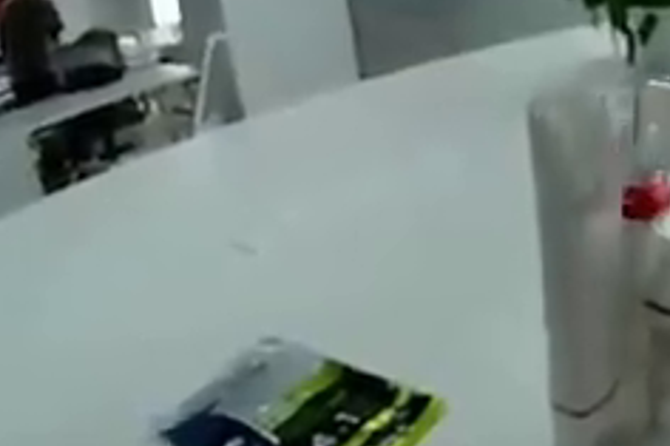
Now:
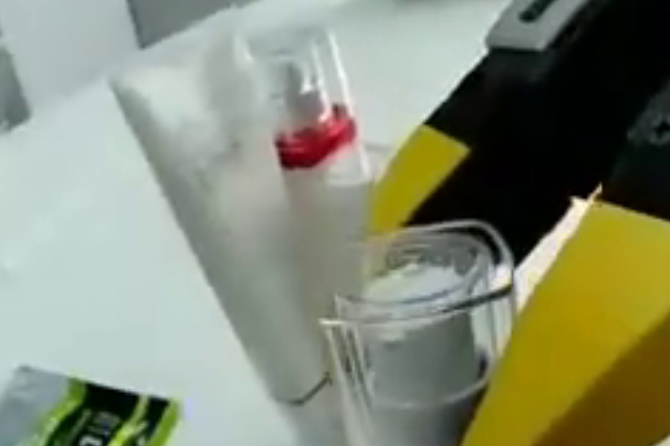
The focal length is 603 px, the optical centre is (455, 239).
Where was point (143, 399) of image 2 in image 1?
[404, 390]
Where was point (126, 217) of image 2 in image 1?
[381, 226]
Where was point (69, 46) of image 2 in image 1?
[290, 53]
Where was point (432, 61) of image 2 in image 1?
out of view
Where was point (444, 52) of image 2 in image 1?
out of view
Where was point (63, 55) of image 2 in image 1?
[283, 60]
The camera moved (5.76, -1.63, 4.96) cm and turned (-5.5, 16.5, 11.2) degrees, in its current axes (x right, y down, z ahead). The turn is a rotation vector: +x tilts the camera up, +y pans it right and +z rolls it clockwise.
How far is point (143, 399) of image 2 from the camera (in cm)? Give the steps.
Match in image 1: (404, 390)
Lens distortion: too large to triangulate
Estimated depth ≈ 30.1 cm
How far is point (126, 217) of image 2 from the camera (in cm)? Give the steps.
Match in image 1: (381, 226)
Lens distortion: too large to triangulate
Estimated depth ≈ 49.4 cm
